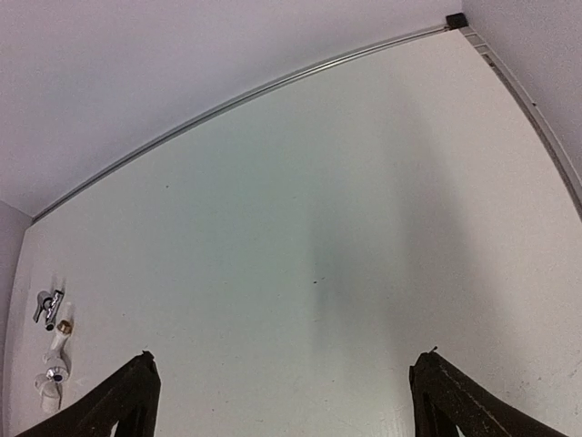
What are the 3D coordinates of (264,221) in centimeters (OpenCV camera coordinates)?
(-2.2, 0.3, 33.7)

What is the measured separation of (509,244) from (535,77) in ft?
0.61

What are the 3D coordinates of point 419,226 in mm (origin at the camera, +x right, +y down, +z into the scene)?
(120, 6, 262)

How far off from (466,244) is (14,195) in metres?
1.01

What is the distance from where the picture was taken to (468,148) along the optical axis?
10.51 inches

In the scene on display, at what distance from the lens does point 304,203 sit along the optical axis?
0.33 m

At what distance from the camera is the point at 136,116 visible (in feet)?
1.64

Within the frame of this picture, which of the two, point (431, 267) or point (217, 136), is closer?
point (431, 267)

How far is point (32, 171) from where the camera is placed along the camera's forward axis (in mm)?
584

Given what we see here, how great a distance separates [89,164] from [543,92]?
31.01 inches

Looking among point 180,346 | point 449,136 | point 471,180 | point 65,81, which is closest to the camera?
point 471,180

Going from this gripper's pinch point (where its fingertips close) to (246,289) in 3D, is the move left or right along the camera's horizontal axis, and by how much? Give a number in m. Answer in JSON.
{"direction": "left", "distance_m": 0.040}

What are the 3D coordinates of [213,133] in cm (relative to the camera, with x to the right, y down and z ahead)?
(-10.4, -12.6, 44.2)

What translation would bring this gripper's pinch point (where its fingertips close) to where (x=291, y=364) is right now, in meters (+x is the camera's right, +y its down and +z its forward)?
(0.004, 0.079, 0.167)

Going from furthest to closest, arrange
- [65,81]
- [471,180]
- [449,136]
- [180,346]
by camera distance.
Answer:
[65,81]
[180,346]
[449,136]
[471,180]

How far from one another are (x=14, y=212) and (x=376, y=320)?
100.1 centimetres

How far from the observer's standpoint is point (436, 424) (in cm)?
7.6

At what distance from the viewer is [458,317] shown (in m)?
0.22

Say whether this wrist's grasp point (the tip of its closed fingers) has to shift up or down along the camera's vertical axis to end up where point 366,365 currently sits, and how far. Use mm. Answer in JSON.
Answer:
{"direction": "down", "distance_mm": 70}

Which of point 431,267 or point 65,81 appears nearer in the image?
point 431,267

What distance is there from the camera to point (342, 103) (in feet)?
1.18

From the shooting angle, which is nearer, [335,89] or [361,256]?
[361,256]

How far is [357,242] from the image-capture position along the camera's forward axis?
0.924 ft

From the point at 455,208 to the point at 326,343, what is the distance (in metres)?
0.17

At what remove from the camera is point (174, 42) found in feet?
1.27

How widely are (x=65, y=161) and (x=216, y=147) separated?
0.42 m

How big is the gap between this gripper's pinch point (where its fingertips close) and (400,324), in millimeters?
173
